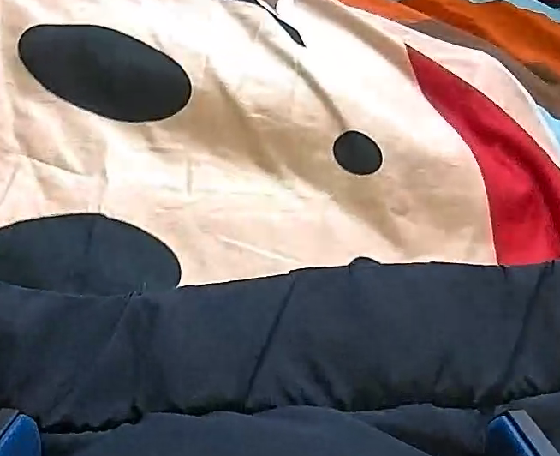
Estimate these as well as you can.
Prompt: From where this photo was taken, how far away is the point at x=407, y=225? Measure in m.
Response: It's roughly 0.296 m from the lens.

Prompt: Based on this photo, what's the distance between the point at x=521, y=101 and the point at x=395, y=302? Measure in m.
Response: Estimated: 0.367 m.

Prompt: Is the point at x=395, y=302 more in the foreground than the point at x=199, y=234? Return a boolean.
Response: true

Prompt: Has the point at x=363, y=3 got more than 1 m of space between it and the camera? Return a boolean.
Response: false

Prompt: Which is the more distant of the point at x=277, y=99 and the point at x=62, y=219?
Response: The point at x=277, y=99 is further.

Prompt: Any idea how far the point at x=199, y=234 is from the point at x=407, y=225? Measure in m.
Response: ~0.123 m

